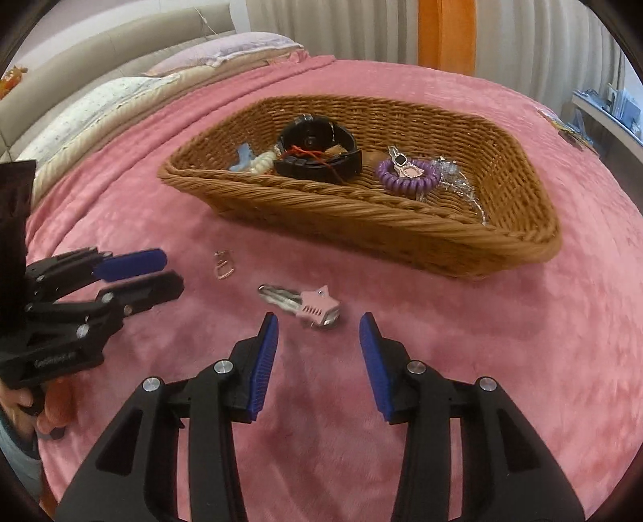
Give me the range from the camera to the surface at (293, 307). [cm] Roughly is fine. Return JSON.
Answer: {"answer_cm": 14}
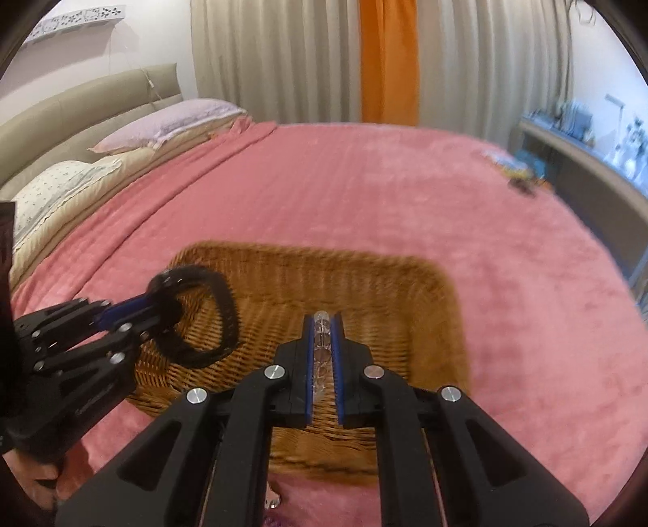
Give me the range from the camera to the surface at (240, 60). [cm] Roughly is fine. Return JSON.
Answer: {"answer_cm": 141}
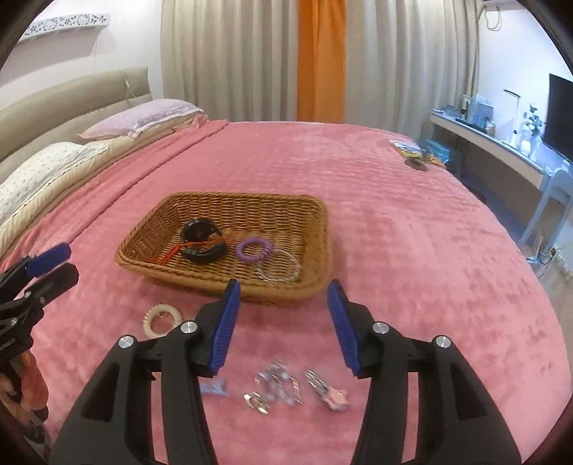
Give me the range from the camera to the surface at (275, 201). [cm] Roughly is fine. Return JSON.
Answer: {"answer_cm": 35}
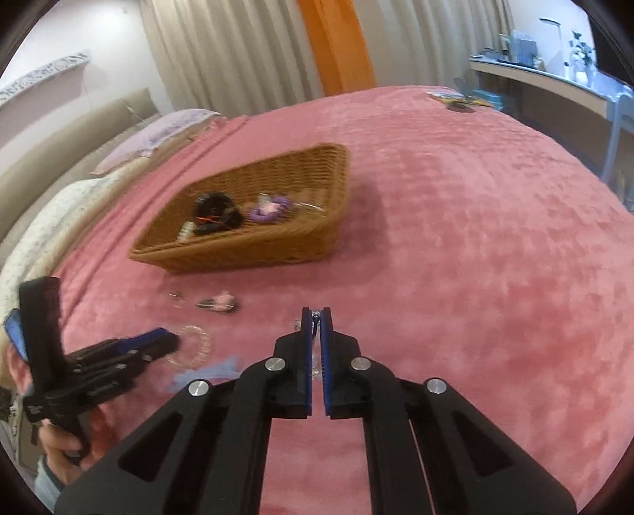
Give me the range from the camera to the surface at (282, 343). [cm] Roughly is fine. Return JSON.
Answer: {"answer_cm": 9}
